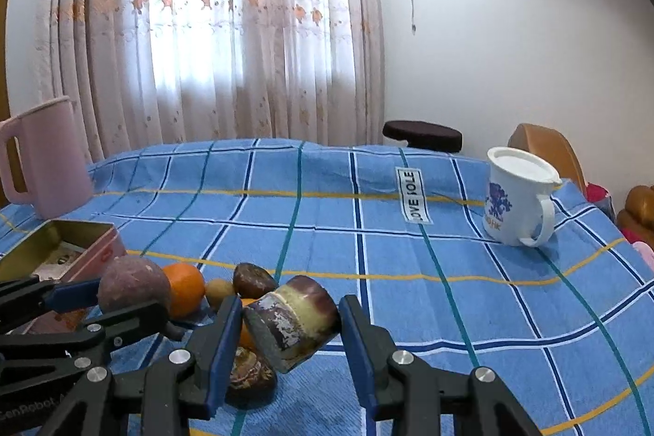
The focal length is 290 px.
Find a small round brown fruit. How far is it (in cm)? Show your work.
Position in the image: (219, 289)
Edge pixels: (207, 301), (228, 280)
Span in the image = sqrt((228 - 207)**2 + (301 - 280)**2) = 30 px
Actual span ~ 2.3 cm
Distance = focal length * actual span / span in the image = 290 * 2.3 / 30 = 22.2 cm
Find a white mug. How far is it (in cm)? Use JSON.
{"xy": [518, 204], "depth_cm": 23.8}
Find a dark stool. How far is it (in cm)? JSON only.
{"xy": [425, 135], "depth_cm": 171.0}
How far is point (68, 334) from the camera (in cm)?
8.8
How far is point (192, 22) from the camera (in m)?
1.009
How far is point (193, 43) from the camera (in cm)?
106.5
